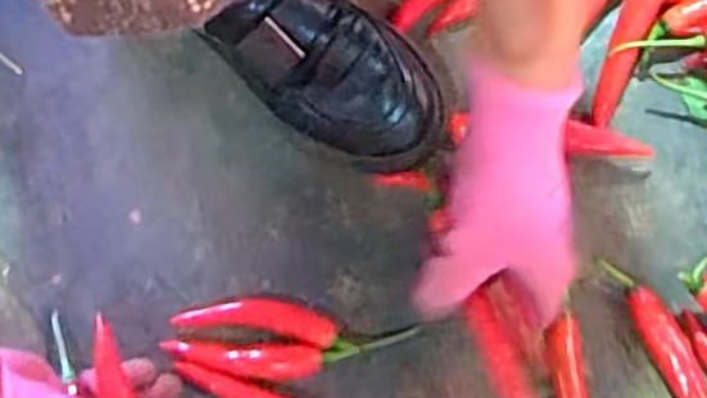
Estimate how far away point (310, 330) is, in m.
0.48
